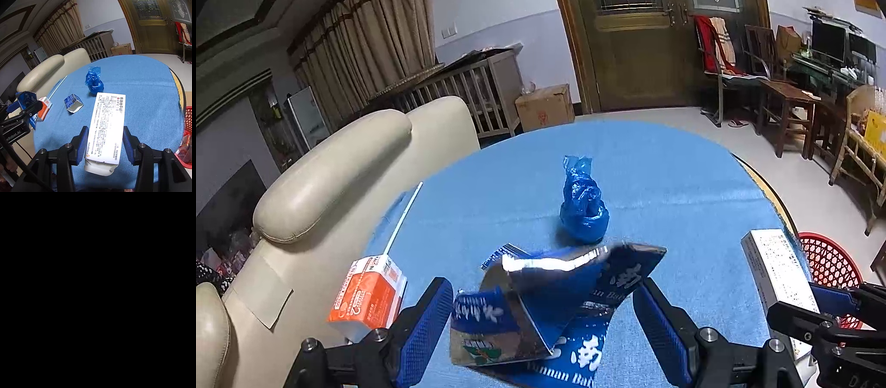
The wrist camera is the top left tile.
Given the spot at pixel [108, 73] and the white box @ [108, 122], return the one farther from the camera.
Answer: Between the spot at pixel [108, 73] and the white box @ [108, 122], the object deeper in the scene is the spot at pixel [108, 73].
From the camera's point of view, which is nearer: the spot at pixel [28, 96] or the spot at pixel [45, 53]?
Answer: Of the spot at pixel [28, 96] and the spot at pixel [45, 53], the shallower in depth is the spot at pixel [28, 96].
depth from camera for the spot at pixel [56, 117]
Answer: The distance from the camera to the spot at pixel [56, 117] comes out to 41.0 cm.
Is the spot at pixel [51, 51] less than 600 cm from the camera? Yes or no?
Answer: Yes.
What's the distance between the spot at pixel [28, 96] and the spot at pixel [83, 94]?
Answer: As the crow flies, the spot at pixel [28, 96] to the spot at pixel [83, 94] is 32.2 cm.
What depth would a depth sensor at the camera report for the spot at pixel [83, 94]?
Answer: The distance from the camera to the spot at pixel [83, 94] is 45.9 cm.
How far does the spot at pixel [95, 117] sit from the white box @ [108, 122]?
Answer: Between the white box @ [108, 122] and the spot at pixel [95, 117], the distance is 2.1 cm.
